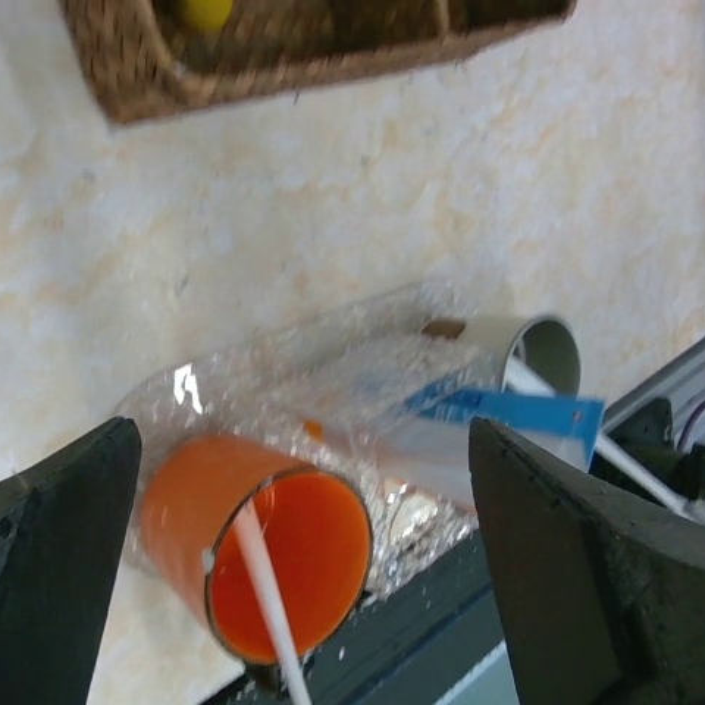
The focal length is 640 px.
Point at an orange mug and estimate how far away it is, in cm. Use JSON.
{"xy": [223, 470], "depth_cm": 28.2}
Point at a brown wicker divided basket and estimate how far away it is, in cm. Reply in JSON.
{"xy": [293, 44], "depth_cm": 34.3}
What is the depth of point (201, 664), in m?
0.359
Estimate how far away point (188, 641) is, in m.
0.352
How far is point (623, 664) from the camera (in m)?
0.078
